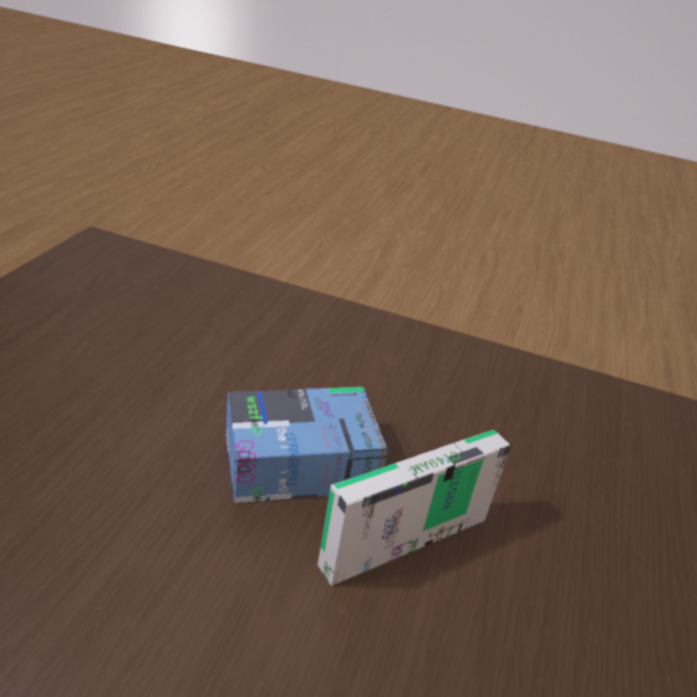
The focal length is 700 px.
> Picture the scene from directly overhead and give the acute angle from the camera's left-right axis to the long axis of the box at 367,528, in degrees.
31
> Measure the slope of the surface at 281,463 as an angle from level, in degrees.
90
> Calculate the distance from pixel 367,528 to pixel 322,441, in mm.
79
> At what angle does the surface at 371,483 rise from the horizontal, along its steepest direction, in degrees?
0
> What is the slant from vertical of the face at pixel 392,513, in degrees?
0
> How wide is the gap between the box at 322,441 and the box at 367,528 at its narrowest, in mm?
37
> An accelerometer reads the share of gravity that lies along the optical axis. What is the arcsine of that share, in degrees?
34
